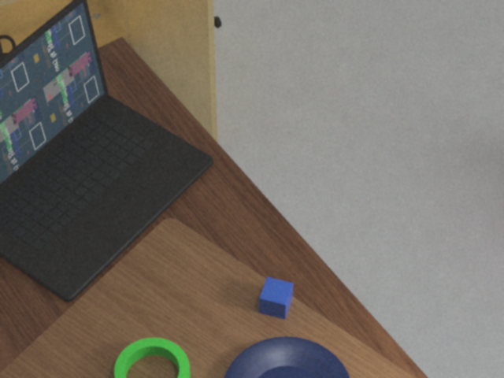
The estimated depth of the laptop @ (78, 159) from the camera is 2.09 m.
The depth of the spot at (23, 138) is 2.05 m.
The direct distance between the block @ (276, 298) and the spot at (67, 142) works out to 0.45 m.
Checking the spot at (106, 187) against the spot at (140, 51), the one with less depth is the spot at (106, 187).
